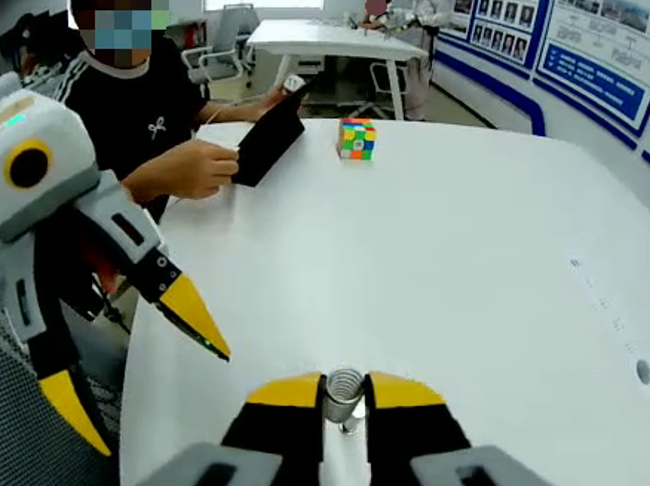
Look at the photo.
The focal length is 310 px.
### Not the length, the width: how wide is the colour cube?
Around 6.0 centimetres, I'd say.

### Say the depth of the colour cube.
Looks like 50.2 centimetres.

